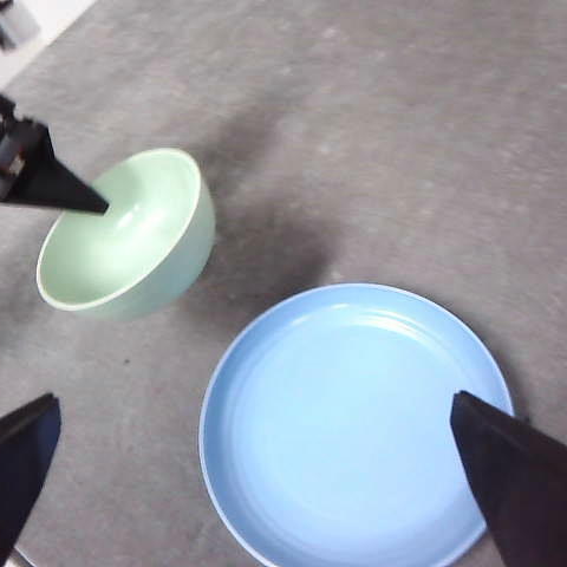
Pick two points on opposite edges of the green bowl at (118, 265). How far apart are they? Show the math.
Real size ≈ 12.3 cm
Edge pixels: (65, 310), (200, 175)
Size in the image = √((200 - 65)² + (310 - 175)²) = 191 px
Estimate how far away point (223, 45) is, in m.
0.66
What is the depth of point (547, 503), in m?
0.09
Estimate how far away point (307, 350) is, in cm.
39.6
